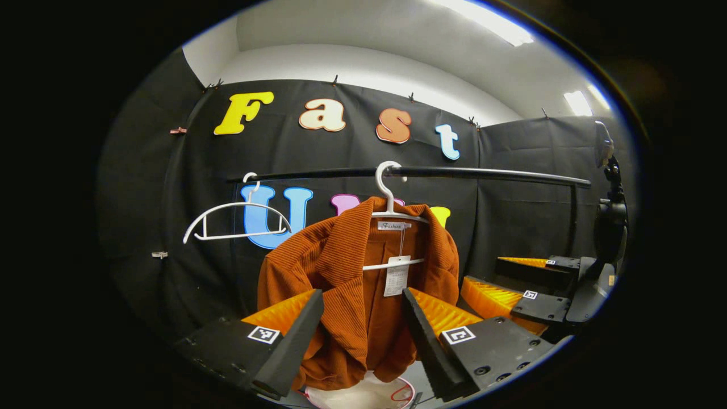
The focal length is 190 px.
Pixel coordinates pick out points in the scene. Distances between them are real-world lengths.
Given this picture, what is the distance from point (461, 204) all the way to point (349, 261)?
3.266ft

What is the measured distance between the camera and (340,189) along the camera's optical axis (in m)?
0.823

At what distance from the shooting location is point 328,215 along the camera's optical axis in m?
0.801

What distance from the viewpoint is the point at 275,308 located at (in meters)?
0.098

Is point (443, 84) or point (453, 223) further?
point (443, 84)

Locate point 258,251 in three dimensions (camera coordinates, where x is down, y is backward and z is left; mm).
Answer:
(227, -714, 480)

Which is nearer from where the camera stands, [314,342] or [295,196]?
[314,342]

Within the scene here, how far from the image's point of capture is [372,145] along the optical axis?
88.4 cm

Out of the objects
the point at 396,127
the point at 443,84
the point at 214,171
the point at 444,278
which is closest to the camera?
the point at 444,278

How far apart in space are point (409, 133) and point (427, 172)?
2.664 ft

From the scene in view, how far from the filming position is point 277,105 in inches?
29.29

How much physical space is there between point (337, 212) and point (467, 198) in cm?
80.8

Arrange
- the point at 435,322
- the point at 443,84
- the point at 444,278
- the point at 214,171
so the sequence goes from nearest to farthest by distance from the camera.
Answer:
the point at 435,322
the point at 444,278
the point at 214,171
the point at 443,84

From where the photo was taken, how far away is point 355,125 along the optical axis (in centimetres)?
86.1

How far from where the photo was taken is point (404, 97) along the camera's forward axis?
97.0 cm

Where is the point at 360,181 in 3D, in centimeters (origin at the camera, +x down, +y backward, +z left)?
(-14.2, -85.3, 1.4)

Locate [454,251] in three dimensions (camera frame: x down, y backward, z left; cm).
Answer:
(10.6, -33.9, -19.3)

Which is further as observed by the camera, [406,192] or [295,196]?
[406,192]

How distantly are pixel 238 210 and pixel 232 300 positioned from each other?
0.558 meters

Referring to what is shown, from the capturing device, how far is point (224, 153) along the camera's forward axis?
657 mm

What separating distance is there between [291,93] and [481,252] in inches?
62.45

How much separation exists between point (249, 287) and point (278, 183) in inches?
23.84

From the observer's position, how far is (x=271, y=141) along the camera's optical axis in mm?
733
